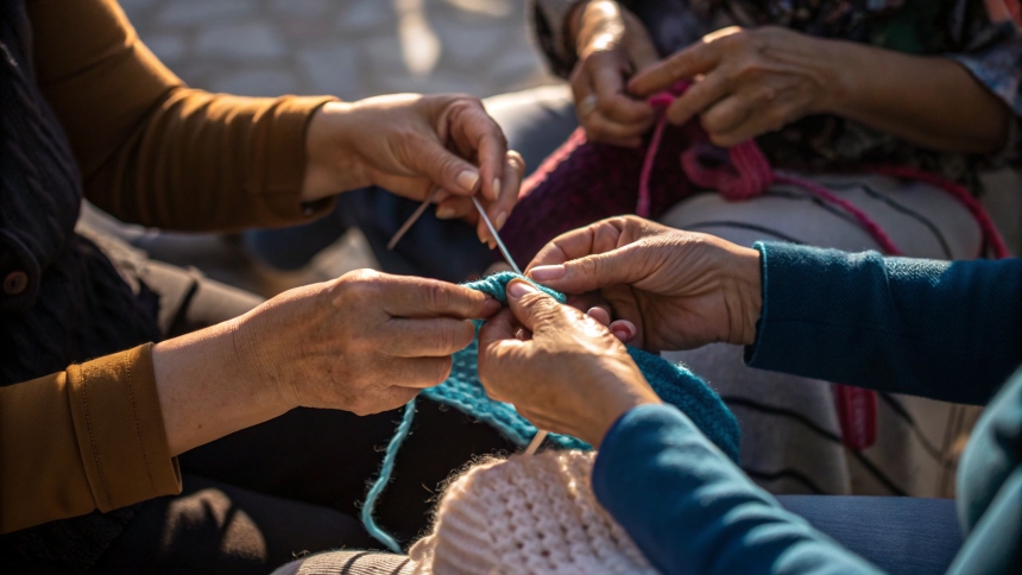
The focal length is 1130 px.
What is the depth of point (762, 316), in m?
0.834
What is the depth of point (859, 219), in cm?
102.1
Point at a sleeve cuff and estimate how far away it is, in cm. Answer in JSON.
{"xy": [121, 429], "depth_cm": 75.4}
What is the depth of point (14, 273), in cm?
83.1
